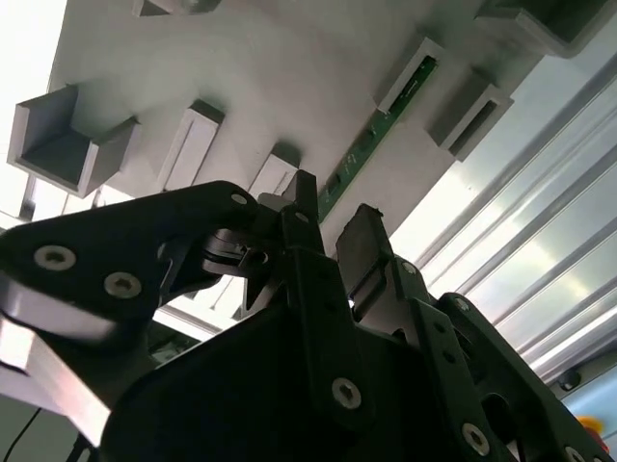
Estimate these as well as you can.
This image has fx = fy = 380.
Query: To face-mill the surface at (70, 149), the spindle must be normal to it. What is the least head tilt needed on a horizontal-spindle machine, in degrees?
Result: 6
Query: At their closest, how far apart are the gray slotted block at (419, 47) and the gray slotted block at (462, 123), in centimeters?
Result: 2.4
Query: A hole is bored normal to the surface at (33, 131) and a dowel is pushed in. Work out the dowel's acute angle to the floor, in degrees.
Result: 4
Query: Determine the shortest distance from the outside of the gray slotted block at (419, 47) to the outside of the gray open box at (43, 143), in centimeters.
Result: 12.5
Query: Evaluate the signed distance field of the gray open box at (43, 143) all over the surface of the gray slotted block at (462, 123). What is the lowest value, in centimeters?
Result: 15.3
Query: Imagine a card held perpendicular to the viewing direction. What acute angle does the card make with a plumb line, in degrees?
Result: 55
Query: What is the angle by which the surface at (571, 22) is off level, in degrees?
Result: 80
